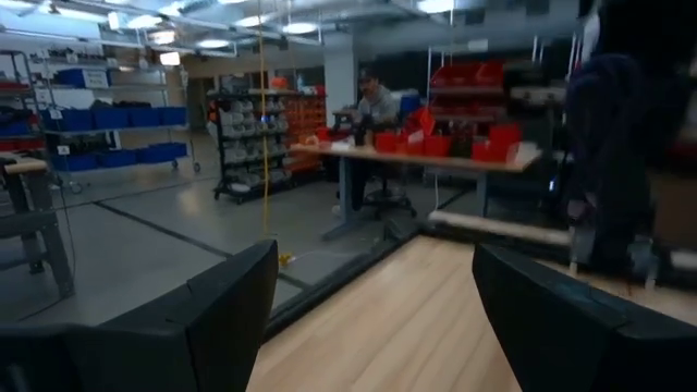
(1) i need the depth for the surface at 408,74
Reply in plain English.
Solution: The range from the camera to the surface at 408,74 is 5.20 metres.
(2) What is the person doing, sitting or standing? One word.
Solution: Sitting
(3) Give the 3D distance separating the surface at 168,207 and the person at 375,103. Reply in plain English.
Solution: In the real scene, the surface at 168,207 and the person at 375,103 are separated by 2.68 metres, point to point.
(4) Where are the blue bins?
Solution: The blue bins are on the metal shelves at the left.
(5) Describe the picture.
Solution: A blurry view past two dark gripper fingers shows a workshop with a wooden surface in front, shelves of bins, and a person at a table.
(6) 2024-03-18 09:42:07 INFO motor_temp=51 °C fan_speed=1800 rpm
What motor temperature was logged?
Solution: 51 °C
